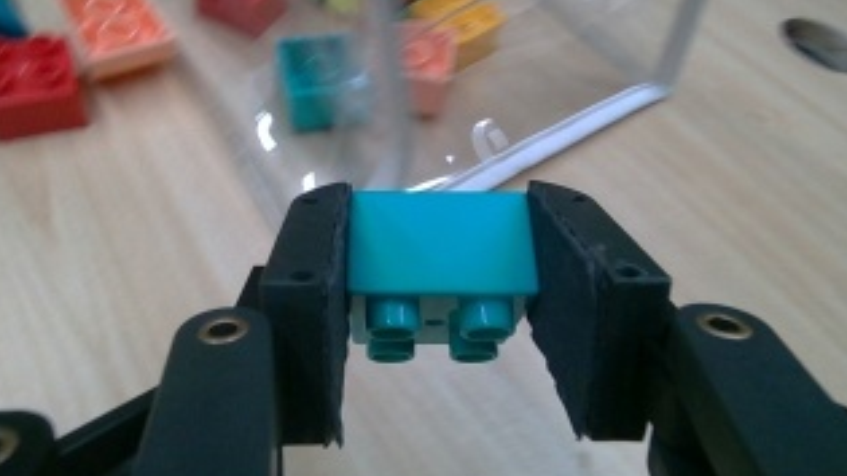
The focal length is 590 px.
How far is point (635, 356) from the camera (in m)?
0.07
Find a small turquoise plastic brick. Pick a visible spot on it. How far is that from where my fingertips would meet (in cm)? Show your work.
Where the fingertips would meet: at (435, 222), depth ≈ 11.2 cm
Small turquoise plastic brick: at (442, 283), depth ≈ 9.0 cm
Ahead = object depth − fingertip depth = 9.0 − 11.2 = -2.2 cm
Right of the fingertips ≈ -0.1 cm
Down from the fingertips ≈ 0.8 cm
Total distance = √(ahead² + right² + down²) = √((-2.2)² + (-0.1)² + 0.8²) = 2.3 cm
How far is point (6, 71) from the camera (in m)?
0.20
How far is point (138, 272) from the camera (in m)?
0.19
